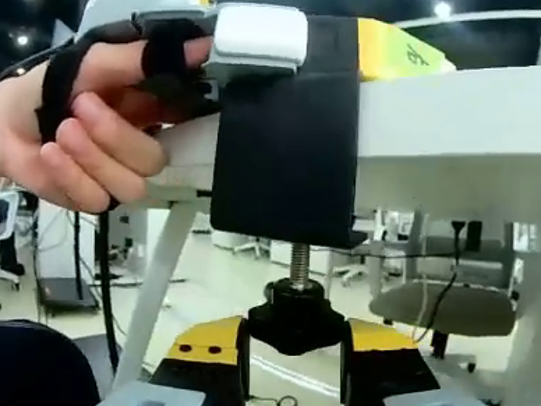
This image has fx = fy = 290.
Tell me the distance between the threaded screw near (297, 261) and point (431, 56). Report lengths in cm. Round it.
10
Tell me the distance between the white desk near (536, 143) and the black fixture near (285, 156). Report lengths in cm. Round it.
7
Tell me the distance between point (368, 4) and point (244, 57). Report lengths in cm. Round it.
328
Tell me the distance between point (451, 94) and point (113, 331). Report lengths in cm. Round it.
113
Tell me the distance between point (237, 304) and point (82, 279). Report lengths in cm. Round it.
110
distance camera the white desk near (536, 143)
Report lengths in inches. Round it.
2
